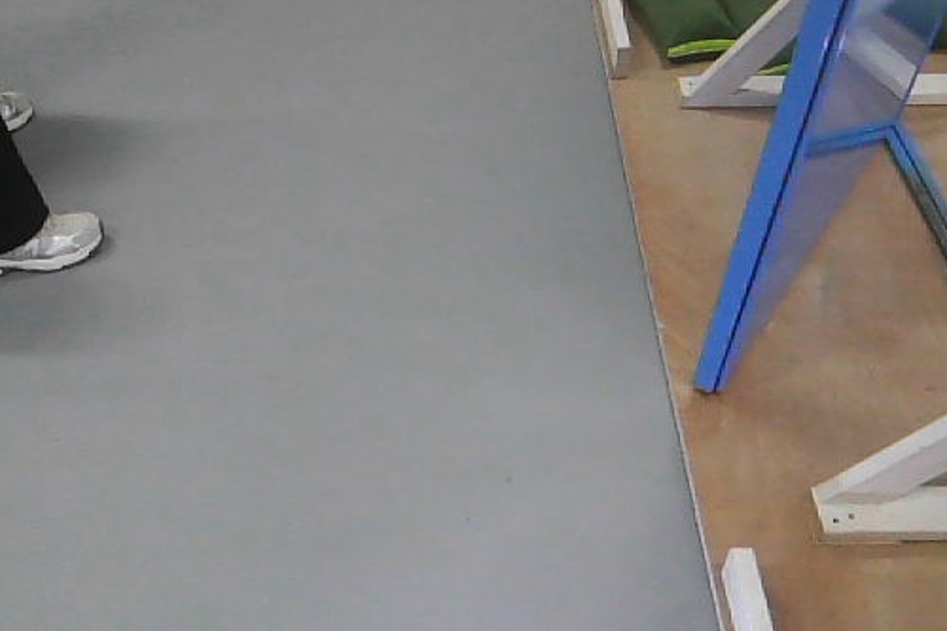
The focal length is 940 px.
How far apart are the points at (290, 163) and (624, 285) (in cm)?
78.3
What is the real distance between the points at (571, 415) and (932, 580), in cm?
60.4
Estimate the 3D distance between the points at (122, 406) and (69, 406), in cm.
10.7
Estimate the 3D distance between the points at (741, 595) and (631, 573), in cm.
16.6
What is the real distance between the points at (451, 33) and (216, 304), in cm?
114.4
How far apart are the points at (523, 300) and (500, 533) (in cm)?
50.8
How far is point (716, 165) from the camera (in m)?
2.04
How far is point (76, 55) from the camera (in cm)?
241.1
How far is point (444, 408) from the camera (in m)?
1.63
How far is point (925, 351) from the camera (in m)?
1.70
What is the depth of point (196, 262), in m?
1.87
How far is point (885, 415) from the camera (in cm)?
160.0
